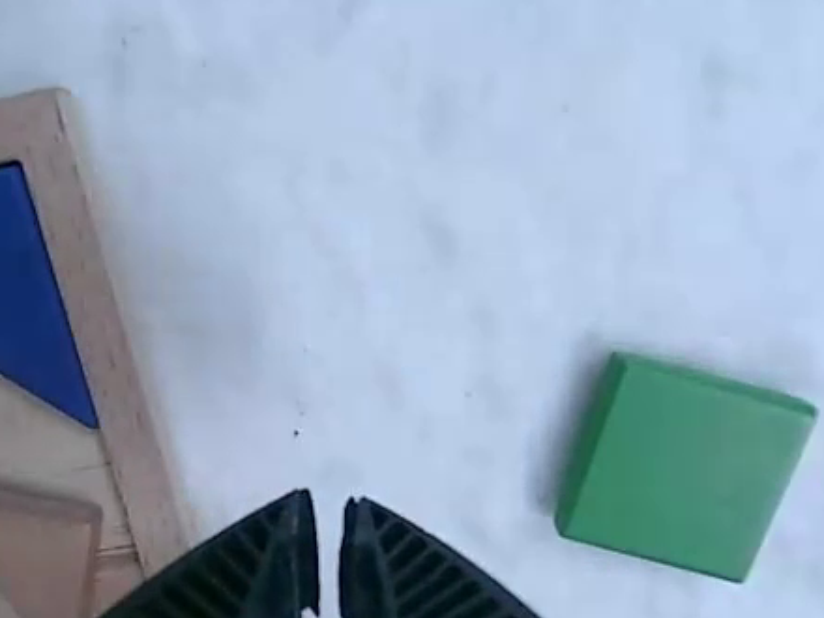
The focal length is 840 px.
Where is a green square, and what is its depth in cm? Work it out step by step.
Position in the image: (686, 469)
Edges: (574, 437), (781, 496)
Span in the image = sqrt((781 - 574)^2 + (496 - 437)^2) = 215 px
Physical span: about 3.7 cm
Depth = focal length * physical span / span in the image = 840 * 3.7 / 215 = 14.5 cm
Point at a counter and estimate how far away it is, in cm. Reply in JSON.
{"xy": [491, 137], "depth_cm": 14.5}
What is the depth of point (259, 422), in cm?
16.2
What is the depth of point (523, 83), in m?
0.142
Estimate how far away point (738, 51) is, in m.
0.139
